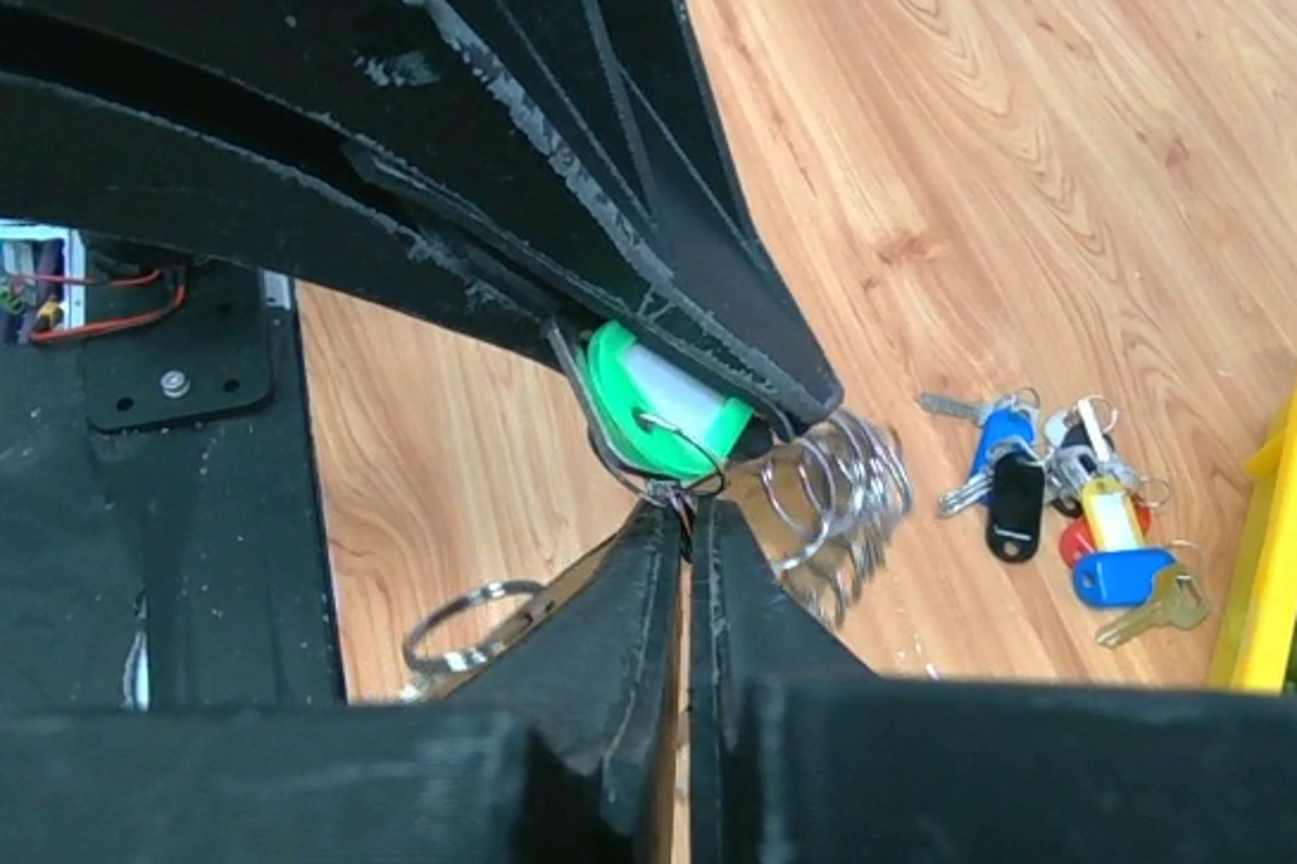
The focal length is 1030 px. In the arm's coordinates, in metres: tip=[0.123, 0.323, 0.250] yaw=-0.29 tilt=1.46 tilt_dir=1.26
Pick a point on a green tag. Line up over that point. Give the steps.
Green tag: at (655, 405)
Spot straight below the gripper: (589, 837)
Gap right in the image ≈ -0.001 m
Gap up in the image ≈ 0.001 m
Image right, in the arm's axes = (cos(yaw), sin(yaw)) = (cos(-0.29), sin(-0.29)) = (0.958, -0.286)
Image up, in the arm's axes = (-sin(yaw), cos(yaw)) = (0.286, 0.958)
Move = gap right · image right + gap up · image up = -0.001 · (0.958, -0.286) + 0.001 · (0.286, 0.958) = (-0.001, 0.001) m
New position = tip + move = (0.123, 0.323) + (-0.001, 0.001) = (0.122, 0.324) m
Distance to move = √((-0.001)² + 0.001²) = 0.001 m
Already lined up (within 0.02 m)? 0.001 < 0.02, so yes
